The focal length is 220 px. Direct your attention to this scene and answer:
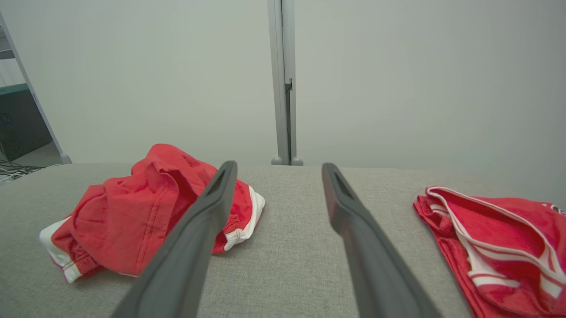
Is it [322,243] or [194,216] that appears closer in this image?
[194,216]

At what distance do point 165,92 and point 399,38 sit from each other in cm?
70.9

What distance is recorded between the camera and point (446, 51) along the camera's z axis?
0.53m

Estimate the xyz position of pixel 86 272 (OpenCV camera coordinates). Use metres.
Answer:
(-0.189, 0.114, 0.200)

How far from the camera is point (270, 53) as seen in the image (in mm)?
606

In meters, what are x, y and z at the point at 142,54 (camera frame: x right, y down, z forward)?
(-0.438, -0.320, 0.668)

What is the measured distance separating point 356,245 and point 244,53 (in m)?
0.65

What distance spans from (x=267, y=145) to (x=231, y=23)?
37.2cm

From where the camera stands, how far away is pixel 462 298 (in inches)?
7.23

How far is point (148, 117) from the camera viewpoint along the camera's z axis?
0.77 m

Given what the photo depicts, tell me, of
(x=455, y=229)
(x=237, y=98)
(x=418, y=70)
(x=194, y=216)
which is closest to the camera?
(x=194, y=216)

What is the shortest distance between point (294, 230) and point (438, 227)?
16.6 centimetres

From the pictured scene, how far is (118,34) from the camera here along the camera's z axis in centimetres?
65.5

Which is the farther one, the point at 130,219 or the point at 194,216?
the point at 130,219

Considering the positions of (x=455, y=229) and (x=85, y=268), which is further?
(x=455, y=229)

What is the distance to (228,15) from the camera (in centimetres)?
58.1

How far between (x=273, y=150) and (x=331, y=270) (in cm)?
54.2

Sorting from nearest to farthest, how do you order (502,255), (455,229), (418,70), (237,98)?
(502,255) → (455,229) → (418,70) → (237,98)

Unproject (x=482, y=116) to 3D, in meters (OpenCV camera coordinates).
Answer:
(0.549, -0.106, 0.572)

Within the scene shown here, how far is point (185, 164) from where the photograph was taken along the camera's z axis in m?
0.24

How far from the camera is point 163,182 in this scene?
206mm

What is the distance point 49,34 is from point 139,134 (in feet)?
1.44

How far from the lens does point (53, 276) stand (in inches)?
8.72
